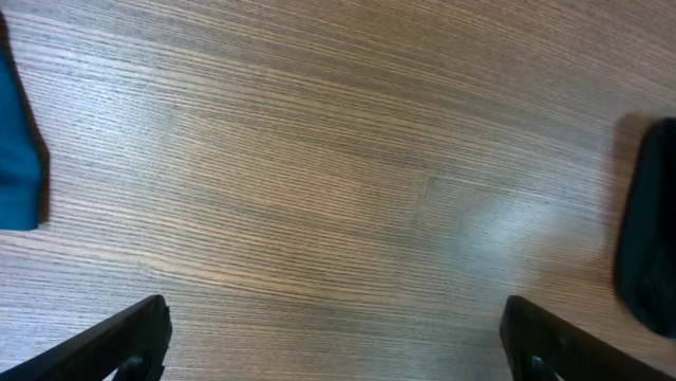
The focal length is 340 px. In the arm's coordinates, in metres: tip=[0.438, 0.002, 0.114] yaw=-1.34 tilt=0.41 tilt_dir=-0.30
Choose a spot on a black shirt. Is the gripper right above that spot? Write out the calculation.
Black shirt: pixel (647, 234)
Spot straight below the gripper: (294, 225)
Error right in the image: about 0.285 m
Error up in the image: about -0.017 m
Image right, in the arm's axes = (cos(yaw), sin(yaw)) = (cos(-1.34), sin(-1.34)) = (0.229, -0.973)
Image up, in the arm's axes = (-sin(yaw), cos(yaw)) = (0.973, 0.229)
Move = error right * image right + error up * image up = 0.285 * (0.229, -0.973) + (-0.017) * (0.973, 0.229) = (0.049, -0.281) m
New position = tip + move = (0.438, 0.002) + (0.049, -0.281) = (0.487, -0.279) m
Length of the move = sqrt(0.049^2 + (-0.281)^2) = 0.285 m
Lined up (within 0.02 m)? 0.285 >= 0.02, so no
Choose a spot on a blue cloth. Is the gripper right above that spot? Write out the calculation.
Blue cloth: pixel (16, 158)
Spot straight below the gripper: (294, 225)
Error right in the image: about -0.143 m
Error up in the image: about 0.040 m
Image right, in the arm's axes = (cos(yaw), sin(yaw)) = (cos(-1.34), sin(-1.34)) = (0.229, -0.973)
Image up, in the arm's axes = (-sin(yaw), cos(yaw)) = (0.973, 0.229)
Move = error right * image right + error up * image up = -0.143 * (0.229, -0.973) + 0.040 * (0.973, 0.229) = (0.006, 0.148) m
New position = tip + move = (0.438, 0.002) + (0.006, 0.148) = (0.444, 0.150) m
Length of the move = sqrt(0.006^2 + 0.148^2) = 0.148 m
Lined up (within 0.02 m)? 0.148 >= 0.02, so no
